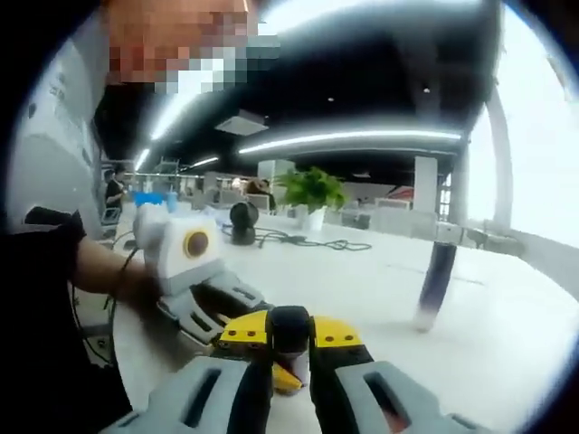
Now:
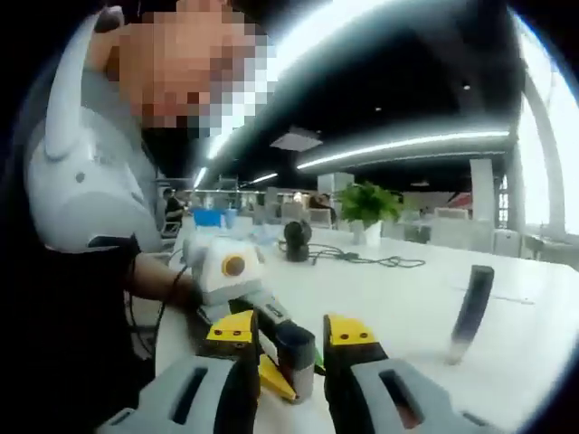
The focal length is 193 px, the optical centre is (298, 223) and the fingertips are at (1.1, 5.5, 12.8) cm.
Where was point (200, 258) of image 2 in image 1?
[157, 236]
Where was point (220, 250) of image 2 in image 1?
[181, 224]
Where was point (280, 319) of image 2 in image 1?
[253, 302]
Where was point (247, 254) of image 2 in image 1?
[210, 229]
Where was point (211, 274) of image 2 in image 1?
[171, 255]
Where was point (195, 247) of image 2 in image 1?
[150, 223]
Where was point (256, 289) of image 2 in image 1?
[220, 271]
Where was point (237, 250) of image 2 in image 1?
[200, 224]
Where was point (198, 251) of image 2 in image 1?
[154, 228]
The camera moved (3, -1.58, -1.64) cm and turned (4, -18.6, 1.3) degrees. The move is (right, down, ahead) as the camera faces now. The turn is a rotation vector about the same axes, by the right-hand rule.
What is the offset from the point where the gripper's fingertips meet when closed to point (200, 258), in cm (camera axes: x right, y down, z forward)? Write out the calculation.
Same point in image 1: (157, 236)
Lens distortion: too large to triangulate
Depth ≈ 18.0 cm
Right of the camera ≈ -10.3 cm
Down from the camera ≈ 3.7 cm
From the fingertips = (right, down, depth) - fingertips = (-10.3, 3.7, 18.0) - (1.1, 5.5, 12.8) = (-11.4, -1.8, 5.2) cm
Between the fingers? no
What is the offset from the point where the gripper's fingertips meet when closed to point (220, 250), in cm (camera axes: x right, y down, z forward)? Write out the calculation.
Same point in image 1: (181, 224)
Lens distortion: too large to triangulate
Depth ≈ 18.0 cm
Right of the camera ≈ -7.8 cm
Down from the camera ≈ 2.7 cm
From the fingertips = (right, down, depth) - fingertips = (-7.8, 2.7, 18.0) - (1.1, 5.5, 12.8) = (-8.9, -2.8, 5.2) cm
Between the fingers? no
